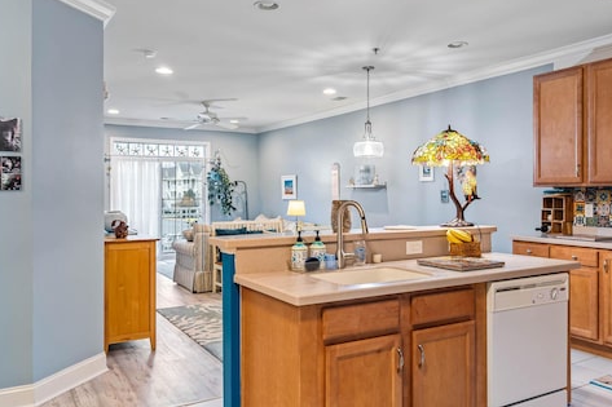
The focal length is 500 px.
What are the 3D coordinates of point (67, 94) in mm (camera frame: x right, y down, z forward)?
(-1598, -731, 3434)

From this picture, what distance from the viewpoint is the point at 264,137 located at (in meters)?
10.1

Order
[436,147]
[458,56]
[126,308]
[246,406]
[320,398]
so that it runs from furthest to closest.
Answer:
[458,56]
[126,308]
[436,147]
[246,406]
[320,398]

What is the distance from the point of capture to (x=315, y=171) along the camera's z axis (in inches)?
336

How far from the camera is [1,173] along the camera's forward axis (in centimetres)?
306

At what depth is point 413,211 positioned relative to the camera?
6.42m

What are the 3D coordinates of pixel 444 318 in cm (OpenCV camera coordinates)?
(66, 54, 234)

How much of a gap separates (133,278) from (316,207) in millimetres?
4794

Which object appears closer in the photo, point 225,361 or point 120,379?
point 225,361

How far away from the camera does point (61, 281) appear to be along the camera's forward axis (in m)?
3.37

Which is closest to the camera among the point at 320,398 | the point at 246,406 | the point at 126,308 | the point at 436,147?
the point at 320,398

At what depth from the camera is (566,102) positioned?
428 centimetres

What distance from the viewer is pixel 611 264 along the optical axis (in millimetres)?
3744

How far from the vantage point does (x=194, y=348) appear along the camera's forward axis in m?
4.34

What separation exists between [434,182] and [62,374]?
439 cm

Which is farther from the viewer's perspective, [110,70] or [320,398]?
[110,70]

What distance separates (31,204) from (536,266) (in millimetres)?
2978

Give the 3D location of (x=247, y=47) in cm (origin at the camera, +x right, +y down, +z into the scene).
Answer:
(-53, -144, 465)

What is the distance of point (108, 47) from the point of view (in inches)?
185

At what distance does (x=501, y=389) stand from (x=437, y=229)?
102 centimetres

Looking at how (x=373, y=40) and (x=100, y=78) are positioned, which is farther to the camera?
(x=373, y=40)

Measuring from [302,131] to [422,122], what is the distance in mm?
3062

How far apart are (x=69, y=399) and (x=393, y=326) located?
2.28 meters
